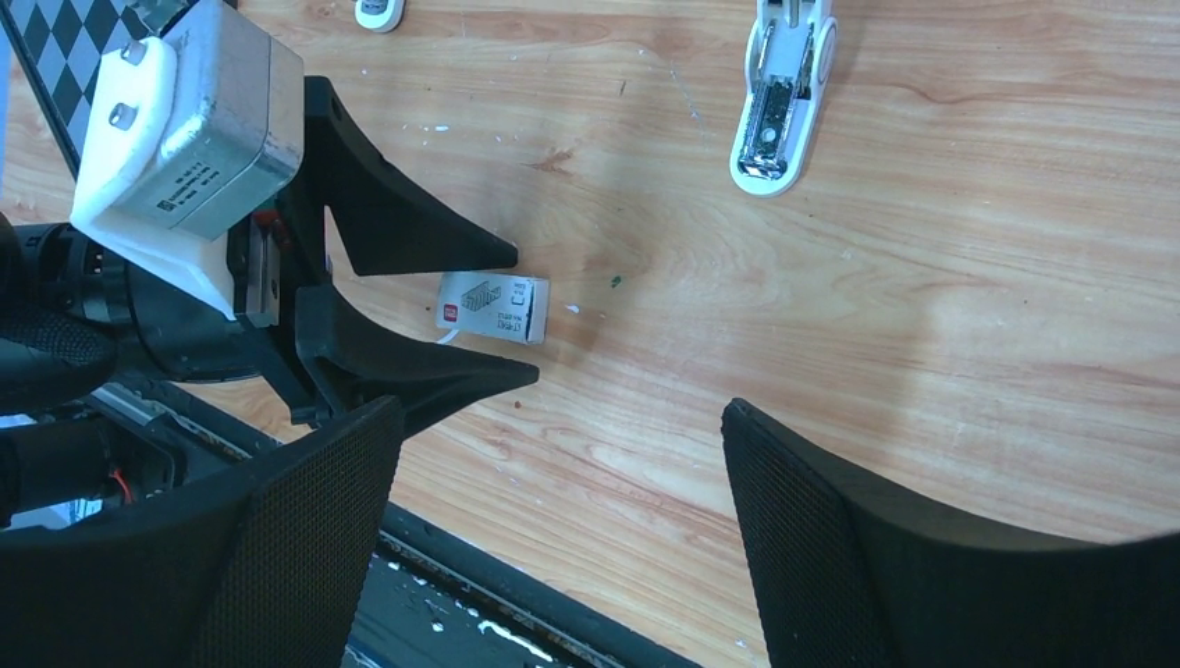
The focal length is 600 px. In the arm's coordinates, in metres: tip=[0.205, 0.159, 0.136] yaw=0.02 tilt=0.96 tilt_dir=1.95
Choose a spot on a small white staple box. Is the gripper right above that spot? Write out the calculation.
Small white staple box: at (493, 305)
Spot straight below the gripper: (703, 378)
Gap right in the picture ≈ -0.099 m
Gap up in the picture ≈ 0.033 m
Picture right, in the arm's axes = (cos(yaw), sin(yaw)) = (cos(0.02), sin(0.02)) = (1.000, 0.020)
Picture up, in the arm's axes = (-sin(yaw), cos(yaw)) = (-0.020, 1.000)
Move = gap right * picture right + gap up * picture up = -0.099 * (1.000, 0.020) + 0.033 * (-0.020, 1.000) = (-0.100, 0.031) m
Target = tip + move = (0.205, 0.159) + (-0.100, 0.031) = (0.105, 0.190) m
Length of the move = sqrt((-0.100)^2 + 0.031^2) = 0.105 m
Lined up (within 0.02 m)? 0.105 >= 0.02, so no
